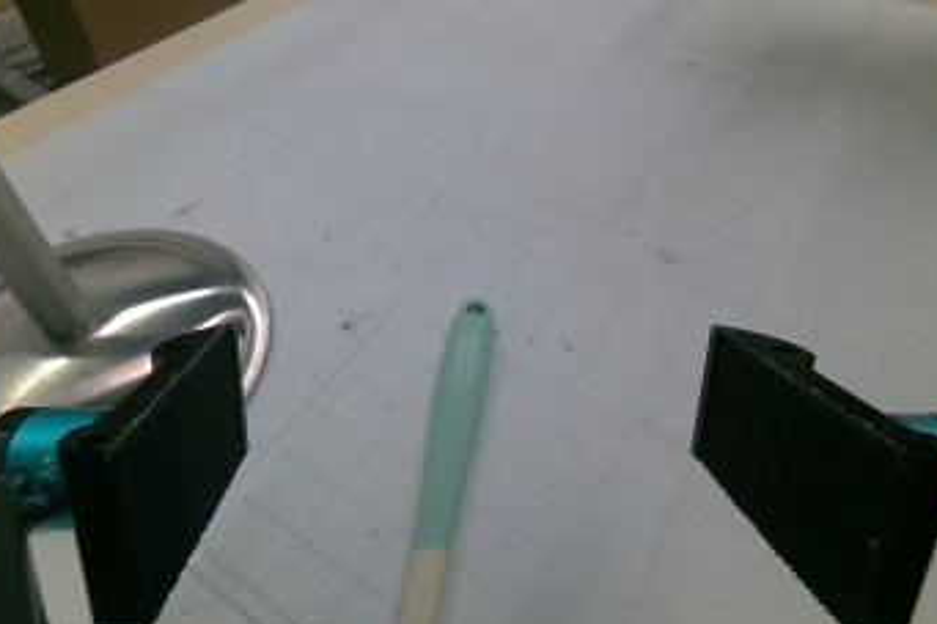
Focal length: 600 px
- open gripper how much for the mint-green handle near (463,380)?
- about 0.017 meters
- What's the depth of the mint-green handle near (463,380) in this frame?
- about 0.226 meters
